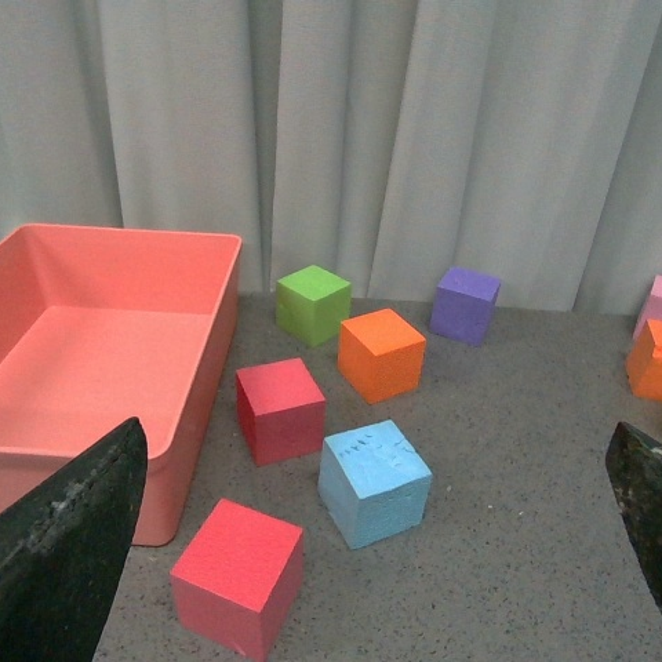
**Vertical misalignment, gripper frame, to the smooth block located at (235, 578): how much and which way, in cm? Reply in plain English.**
The TCP, moving up or down in the tool frame to center on the smooth block located at (235, 578), needs to go 21.0cm down.

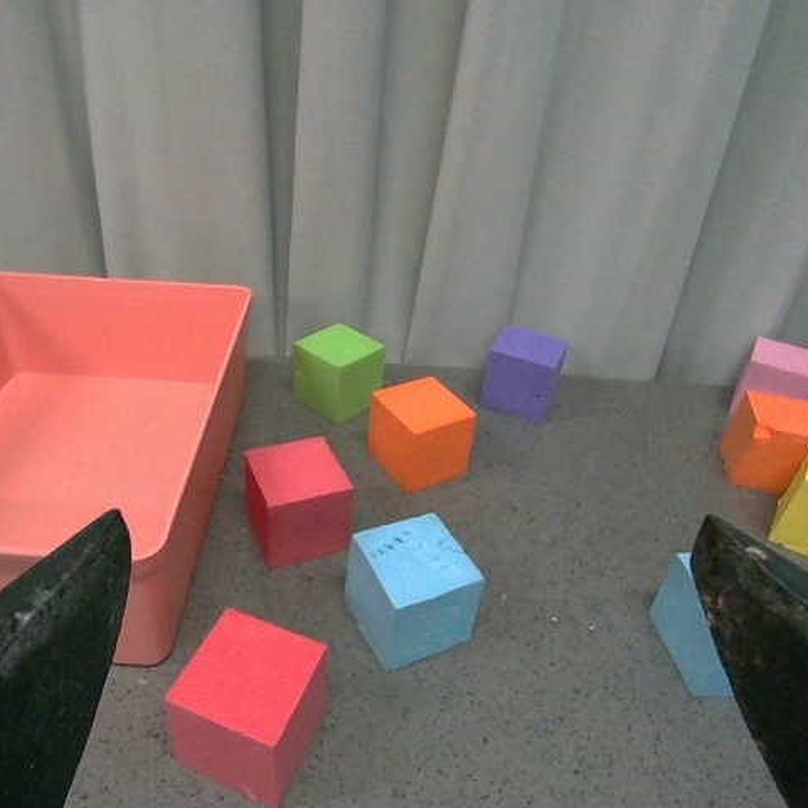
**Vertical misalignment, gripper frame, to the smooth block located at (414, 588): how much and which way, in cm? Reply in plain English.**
The TCP, moving up or down in the tool frame to center on the smooth block located at (414, 588), needs to go 20.8cm down.

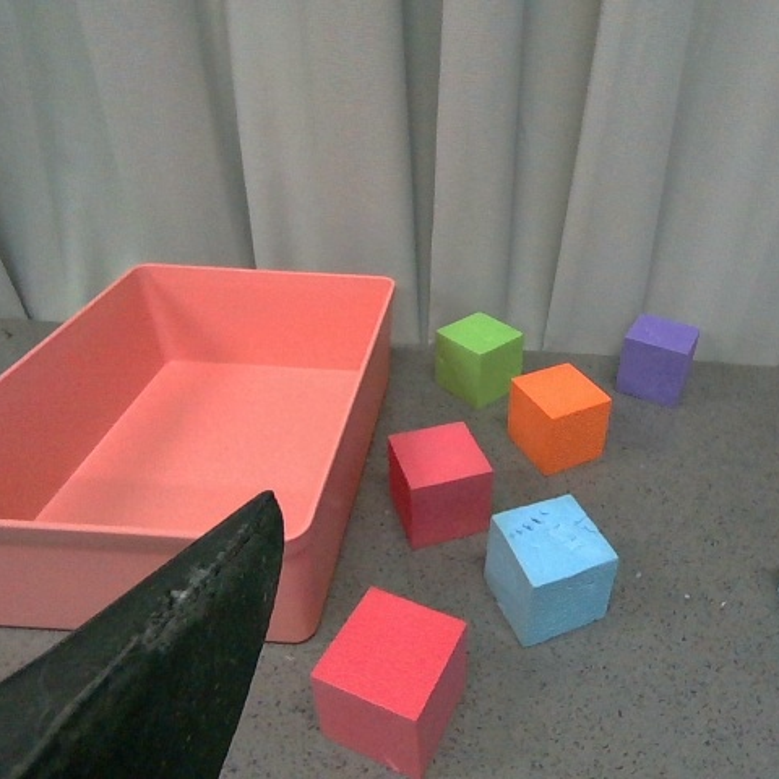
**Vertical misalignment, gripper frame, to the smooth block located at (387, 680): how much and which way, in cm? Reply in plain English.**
The TCP, moving up or down in the tool frame to center on the smooth block located at (387, 680), needs to go 21.0cm down.

